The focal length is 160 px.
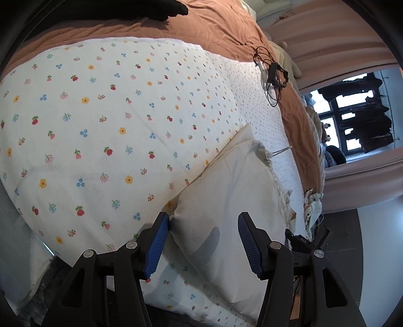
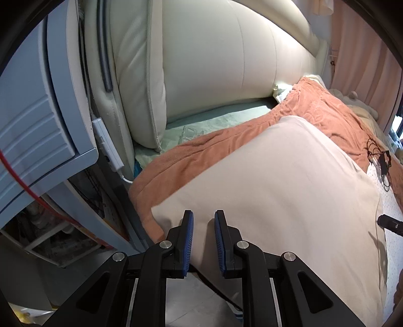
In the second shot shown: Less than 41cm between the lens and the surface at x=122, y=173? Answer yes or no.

Yes.

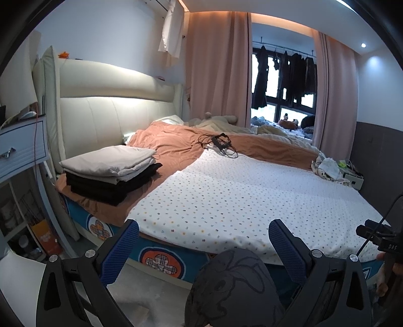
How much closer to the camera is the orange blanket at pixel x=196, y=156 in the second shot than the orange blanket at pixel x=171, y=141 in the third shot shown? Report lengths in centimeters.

70.9

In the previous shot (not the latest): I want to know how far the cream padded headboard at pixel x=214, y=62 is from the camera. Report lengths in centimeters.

28.0

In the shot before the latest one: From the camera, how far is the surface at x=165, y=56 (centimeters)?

21.6

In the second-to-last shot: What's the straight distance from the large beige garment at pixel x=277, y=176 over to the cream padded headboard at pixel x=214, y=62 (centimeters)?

29.4

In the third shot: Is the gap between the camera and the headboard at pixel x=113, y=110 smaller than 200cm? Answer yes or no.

Yes.

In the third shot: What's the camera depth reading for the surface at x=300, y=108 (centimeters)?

225.6

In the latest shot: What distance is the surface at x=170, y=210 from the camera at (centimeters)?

36.4

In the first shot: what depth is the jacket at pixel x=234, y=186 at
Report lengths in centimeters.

21.9

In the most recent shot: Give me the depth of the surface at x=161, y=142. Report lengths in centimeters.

94.6

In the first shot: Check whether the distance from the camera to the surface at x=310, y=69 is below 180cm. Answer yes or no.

Yes.

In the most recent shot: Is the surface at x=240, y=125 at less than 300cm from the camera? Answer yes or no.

Yes.

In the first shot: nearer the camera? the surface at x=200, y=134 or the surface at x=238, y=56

surface at x=200, y=134

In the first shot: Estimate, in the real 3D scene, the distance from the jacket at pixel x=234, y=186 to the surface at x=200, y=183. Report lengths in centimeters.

7.2

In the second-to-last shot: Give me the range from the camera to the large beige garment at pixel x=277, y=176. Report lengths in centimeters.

13.4

